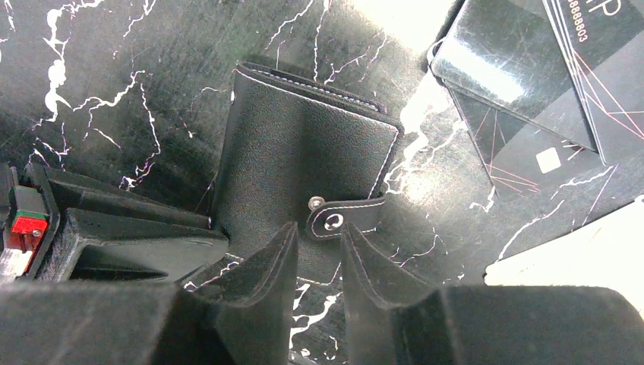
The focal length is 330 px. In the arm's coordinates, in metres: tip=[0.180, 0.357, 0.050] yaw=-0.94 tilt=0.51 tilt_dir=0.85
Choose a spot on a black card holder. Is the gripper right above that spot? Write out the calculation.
Black card holder: at (311, 140)
Spot straight below the gripper: (321, 215)
Error right in the picture ~ -0.005 m
Error up in the picture ~ 0.036 m
Picture right, in the arm's axes = (cos(yaw), sin(yaw)) = (cos(-0.94), sin(-0.94)) = (0.590, -0.808)
Picture up, in the arm's axes = (-sin(yaw), cos(yaw)) = (0.808, 0.590)
Move = error right * picture right + error up * picture up = -0.005 * (0.590, -0.808) + 0.036 * (0.808, 0.590) = (0.026, 0.025) m
New position = tip + move = (0.180, 0.357) + (0.026, 0.025) = (0.206, 0.382) m
Length of the move = sqrt(0.026**2 + 0.025**2) = 0.036 m
Lined up (within 0.02 m)? 0.036 >= 0.02, so no
